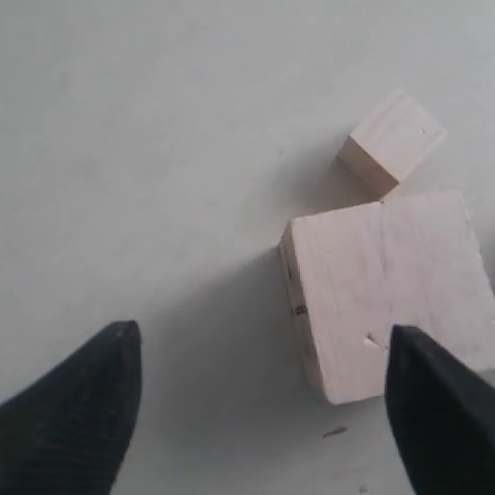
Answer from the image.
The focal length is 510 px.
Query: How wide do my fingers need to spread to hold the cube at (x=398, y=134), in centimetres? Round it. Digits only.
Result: 5
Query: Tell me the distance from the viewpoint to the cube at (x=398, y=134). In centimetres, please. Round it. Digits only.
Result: 28
